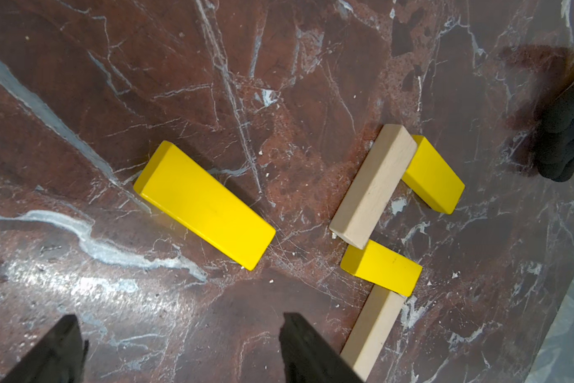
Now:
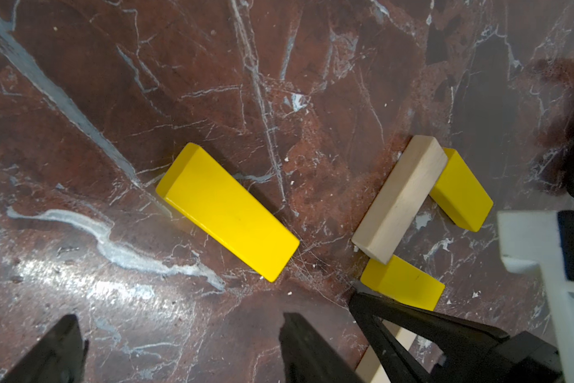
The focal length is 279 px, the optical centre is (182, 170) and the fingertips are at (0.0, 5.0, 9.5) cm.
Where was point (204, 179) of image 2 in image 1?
[180, 176]
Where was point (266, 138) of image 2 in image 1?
[239, 133]
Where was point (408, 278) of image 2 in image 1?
[385, 262]
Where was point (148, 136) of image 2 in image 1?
[123, 136]
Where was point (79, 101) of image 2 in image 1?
[53, 106]
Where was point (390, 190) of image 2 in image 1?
[363, 178]
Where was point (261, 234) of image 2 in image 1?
[239, 226]
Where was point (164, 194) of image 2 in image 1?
[141, 191]
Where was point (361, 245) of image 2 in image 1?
[338, 231]
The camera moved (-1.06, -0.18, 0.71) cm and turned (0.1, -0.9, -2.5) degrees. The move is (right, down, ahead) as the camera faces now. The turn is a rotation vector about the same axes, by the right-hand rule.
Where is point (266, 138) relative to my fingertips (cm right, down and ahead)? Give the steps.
Same point in image 1: (239, 133)
Lens distortion: small
Without the rotation = (239, 133) rotated by (-0.1, 0.9, 2.5) degrees = (245, 136)
Shift in x = 245 - 266 = -21 px
Pixels from centre = 245 - 182 = 63 px
Depth = (focal length * move right - pixels from centre * move ahead) / shift = (279 * (-1.06) - 63 * 0.71) / (-21) = (-295.74 - 44.73) / (-21) = -340.47 / (-21) = 16.2 cm
Right of the camera: about 4.9 cm
Down from the camera: about -1.7 cm
From the fingertips = (right, down, depth) - fingertips = (4.9, -1.7, 16.2) - (0.0, 5.0, 9.5) = (4.9, -6.7, 6.7) cm
If I closed now, would that point be between the fingertips? no
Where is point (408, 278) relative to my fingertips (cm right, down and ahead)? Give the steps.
Same point in image 1: (385, 262)
Lens distortion: small
Without the rotation = (385, 262) rotated by (-0.1, 0.9, 2.5) degrees = (388, 273)
Shift in x = 388 - 408 = -20 px
Pixels from centre = 388 - 182 = 206 px
Depth = (focal length * move right - pixels from centre * move ahead) / shift = (279 * (-1.06) - 206 * 0.71) / (-20) = (-295.74 - 146.26) / (-20) = -442 / (-20) = 22.1 cm
Right of the camera: about 18.0 cm
Down from the camera: about 8.0 cm
From the fingertips = (right, down, depth) - fingertips = (18.0, 8.0, 22.1) - (0.0, 5.0, 9.5) = (18.0, 3.0, 12.6) cm
If I closed now, would that point be between the fingertips? no
